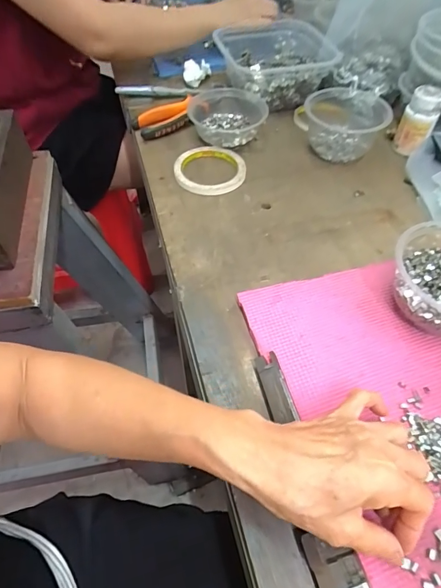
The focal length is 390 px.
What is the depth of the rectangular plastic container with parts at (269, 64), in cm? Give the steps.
Edges: (222, 55), (342, 55)
Actual size: about 20.2 cm
Apparent size = 342 - 222 = 120 px
Depth = focal length * actual size / apparent size = 390 * 20.2 / 120 = 65.7 cm
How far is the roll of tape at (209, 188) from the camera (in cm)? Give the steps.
Edges: (173, 171), (246, 171)
Actual size: about 10.2 cm
Apparent size = 246 - 173 = 73 px
Depth = focal length * actual size / apparent size = 390 * 10.2 / 73 = 54.5 cm
